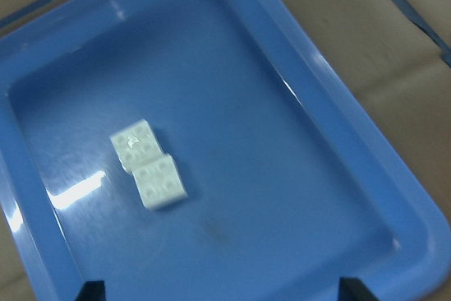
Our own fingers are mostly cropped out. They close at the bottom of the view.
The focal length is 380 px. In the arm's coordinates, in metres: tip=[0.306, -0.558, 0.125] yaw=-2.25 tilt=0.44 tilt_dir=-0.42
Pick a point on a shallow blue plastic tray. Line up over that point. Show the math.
Shallow blue plastic tray: pixel (185, 43)
Spot straight below the gripper: (230, 286)
Offset right in the picture: about -0.029 m
Offset up in the picture: about 0.204 m
Picture right, in the arm's axes = (cos(yaw), sin(yaw)) = (cos(-2.25), sin(-2.25)) = (-0.628, -0.778)
Picture up, in the arm's axes = (-sin(yaw), cos(yaw)) = (0.778, -0.628)
Move = offset right * picture right + offset up * picture up = -0.029 * (-0.628, -0.778) + 0.204 * (0.778, -0.628) = (0.177, -0.106) m
Target = tip + move = (0.306, -0.558) + (0.177, -0.106) = (0.483, -0.664) m
Distance to move = sqrt(0.177^2 + (-0.106)^2) = 0.206 m
Lined up to begin with (within 0.02 m)? 0.206 >= 0.02, so no
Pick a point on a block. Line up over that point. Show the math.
Block: pixel (158, 179)
Spot straight below the gripper: (230, 286)
Offset right in the picture: about -0.050 m
Offset up in the picture: about 0.076 m
Picture right, in the arm's axes = (cos(yaw), sin(yaw)) = (cos(-2.25), sin(-2.25)) = (-0.628, -0.778)
Picture up, in the arm's axes = (-sin(yaw), cos(yaw)) = (0.778, -0.628)
Move = offset right * picture right + offset up * picture up = -0.050 * (-0.628, -0.778) + 0.076 * (0.778, -0.628) = (0.091, -0.009) m
Target = tip + move = (0.306, -0.558) + (0.091, -0.009) = (0.397, -0.567) m
Distance to move = sqrt(0.091^2 + (-0.009)^2) = 0.091 m
Lined up to begin with (within 0.02 m)? 0.091 >= 0.02, so no
